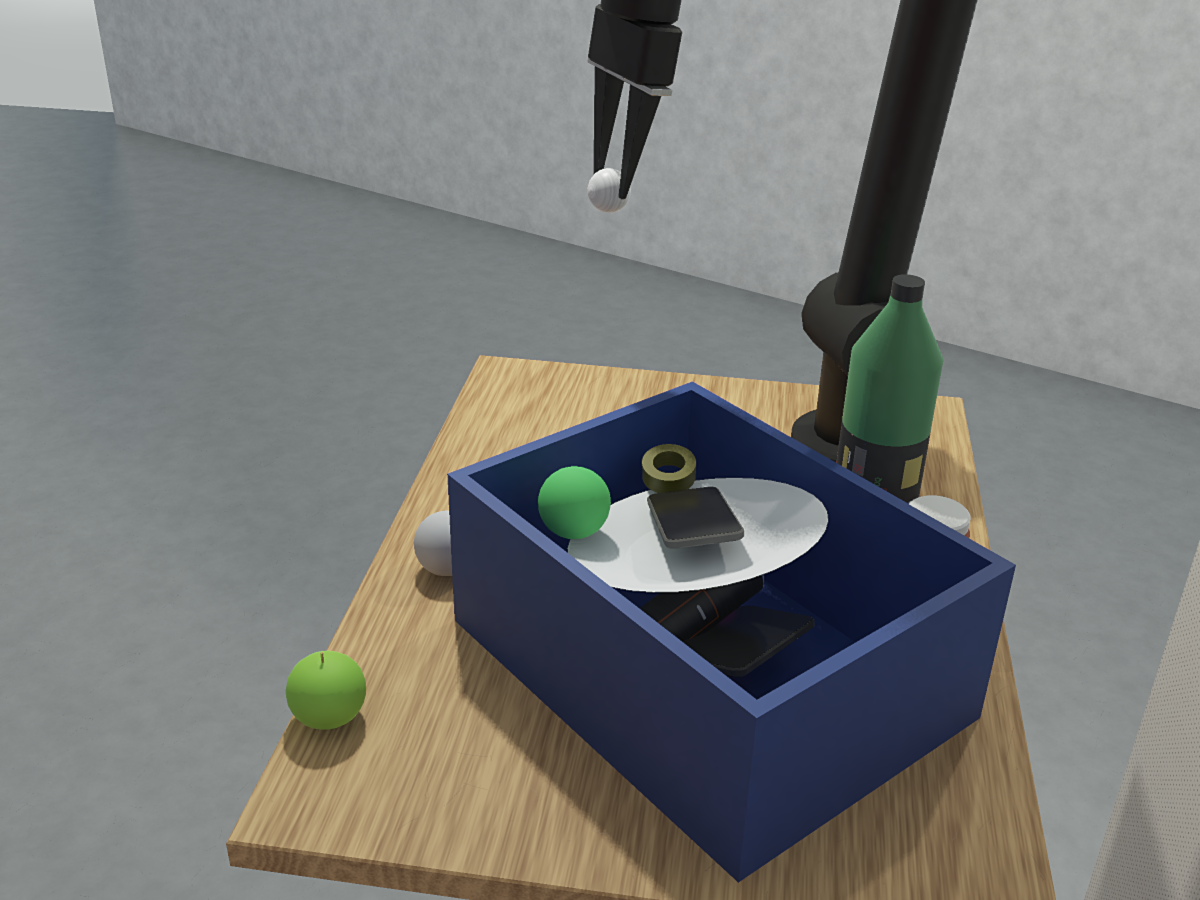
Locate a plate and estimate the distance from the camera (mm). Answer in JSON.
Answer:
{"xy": [657, 567], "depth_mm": 1130}

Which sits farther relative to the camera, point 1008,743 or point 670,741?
point 1008,743

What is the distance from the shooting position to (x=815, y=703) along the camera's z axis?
0.94m

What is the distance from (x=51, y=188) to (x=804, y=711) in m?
4.70

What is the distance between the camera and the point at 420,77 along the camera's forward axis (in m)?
4.56

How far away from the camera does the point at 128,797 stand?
226.0 centimetres

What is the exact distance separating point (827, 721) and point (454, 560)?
40.5 cm

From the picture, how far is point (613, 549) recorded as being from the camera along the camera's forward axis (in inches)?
46.14

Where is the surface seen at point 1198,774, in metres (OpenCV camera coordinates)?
(0.774, 0.419, 1.646)

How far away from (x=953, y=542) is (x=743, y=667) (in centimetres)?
21.1

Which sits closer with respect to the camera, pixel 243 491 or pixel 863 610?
pixel 863 610

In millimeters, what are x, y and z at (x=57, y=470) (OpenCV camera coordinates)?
(-1352, 51, 3174)

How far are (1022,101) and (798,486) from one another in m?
2.63

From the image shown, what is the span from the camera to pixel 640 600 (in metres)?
1.27

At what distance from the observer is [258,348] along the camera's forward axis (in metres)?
3.77

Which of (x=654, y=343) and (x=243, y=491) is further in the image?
(x=654, y=343)

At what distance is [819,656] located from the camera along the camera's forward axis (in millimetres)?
1207

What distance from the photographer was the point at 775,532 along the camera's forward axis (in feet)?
3.79
